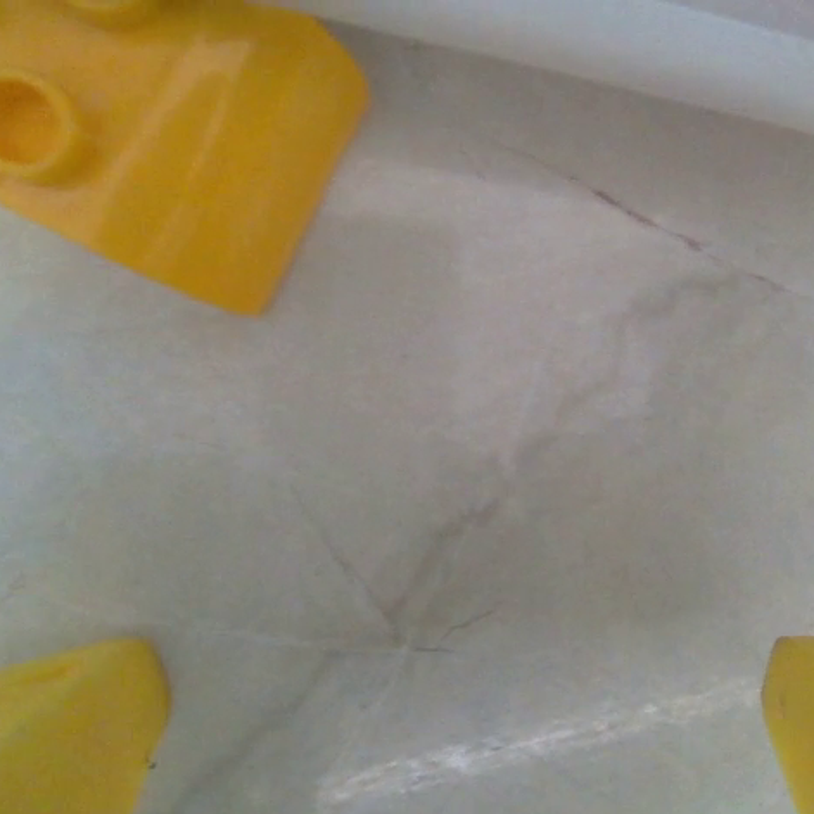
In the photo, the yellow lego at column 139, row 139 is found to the left of the gripper.
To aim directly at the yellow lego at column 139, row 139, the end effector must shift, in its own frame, up.
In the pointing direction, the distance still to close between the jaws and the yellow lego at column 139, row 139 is 0.6 centimetres.
